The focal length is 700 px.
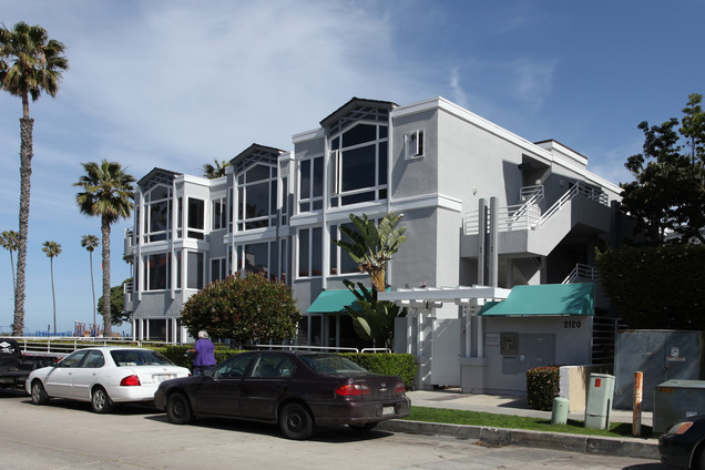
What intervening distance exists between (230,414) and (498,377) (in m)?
8.69

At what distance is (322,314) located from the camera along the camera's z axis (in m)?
25.0

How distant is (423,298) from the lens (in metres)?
19.1

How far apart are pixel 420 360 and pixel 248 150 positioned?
13.6 m

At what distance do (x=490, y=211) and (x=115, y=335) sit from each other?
29325 mm

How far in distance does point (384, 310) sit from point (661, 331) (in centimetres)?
814

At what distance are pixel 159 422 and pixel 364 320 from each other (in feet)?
28.3

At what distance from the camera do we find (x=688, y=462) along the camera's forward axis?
818 cm

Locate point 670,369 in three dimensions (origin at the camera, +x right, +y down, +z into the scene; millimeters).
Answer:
(6556, 2780, 14524)

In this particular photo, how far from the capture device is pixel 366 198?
24.4 m

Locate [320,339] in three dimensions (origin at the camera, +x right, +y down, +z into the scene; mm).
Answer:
(-1141, 3782, 25386)

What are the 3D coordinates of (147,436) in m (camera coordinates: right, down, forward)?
(-3.33, 3.27, 11.44)

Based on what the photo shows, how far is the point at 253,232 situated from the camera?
28915 mm

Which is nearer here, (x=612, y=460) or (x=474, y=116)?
(x=612, y=460)

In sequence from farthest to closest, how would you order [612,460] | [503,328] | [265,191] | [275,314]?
[265,191] > [275,314] > [503,328] > [612,460]

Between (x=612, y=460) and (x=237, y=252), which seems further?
(x=237, y=252)

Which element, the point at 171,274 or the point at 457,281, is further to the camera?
the point at 171,274

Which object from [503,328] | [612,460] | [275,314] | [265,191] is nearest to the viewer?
[612,460]

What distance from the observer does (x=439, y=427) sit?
40.0 ft

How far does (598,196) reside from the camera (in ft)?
92.9

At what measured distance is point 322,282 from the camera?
25.1 m

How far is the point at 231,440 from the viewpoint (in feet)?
36.4

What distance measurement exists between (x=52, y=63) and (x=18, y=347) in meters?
16.9
